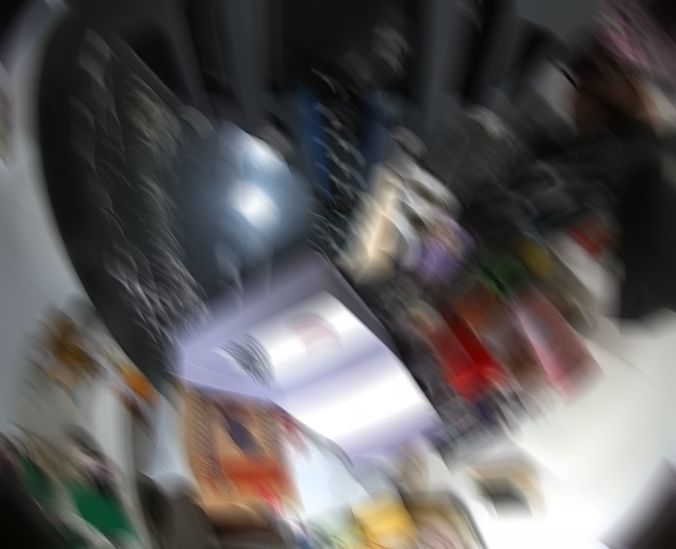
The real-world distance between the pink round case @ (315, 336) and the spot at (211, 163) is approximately 24 cm.
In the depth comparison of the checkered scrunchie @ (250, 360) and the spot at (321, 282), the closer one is the spot at (321, 282).
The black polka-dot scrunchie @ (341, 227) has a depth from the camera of 12 cm.
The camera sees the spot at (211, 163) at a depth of 16 cm.
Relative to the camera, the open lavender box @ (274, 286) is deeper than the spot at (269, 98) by 18 cm.
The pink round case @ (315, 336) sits 32 cm from the camera.
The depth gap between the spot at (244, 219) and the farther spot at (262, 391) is 17 cm.
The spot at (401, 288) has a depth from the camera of 35 cm.
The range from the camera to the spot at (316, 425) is 42 cm.
